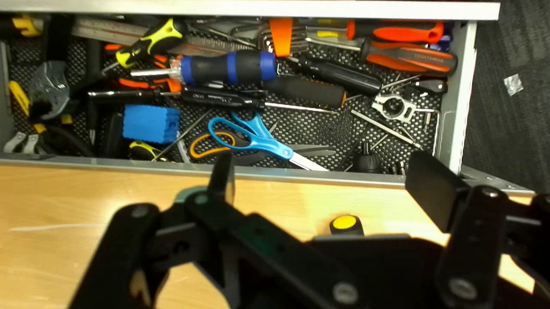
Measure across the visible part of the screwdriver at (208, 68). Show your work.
Real size ≈ 18.8 cm
Endpoints: (130, 73), (276, 65)
Apparent size = sqrt((276 - 130)^2 + (73 - 65)^2) = 146 px
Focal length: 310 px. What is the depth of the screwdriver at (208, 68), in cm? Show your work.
Distance from the camera = focal length * real size / apparent size = 310 * 18.8 / 146 = 39.9 cm
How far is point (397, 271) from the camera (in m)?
0.08
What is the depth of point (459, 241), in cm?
8.5
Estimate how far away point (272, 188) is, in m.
0.32
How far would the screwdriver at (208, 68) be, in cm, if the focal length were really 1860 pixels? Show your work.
Distance from the camera = focal length * real size / apparent size = 1860 * 18.8 / 146 = 239.5 cm
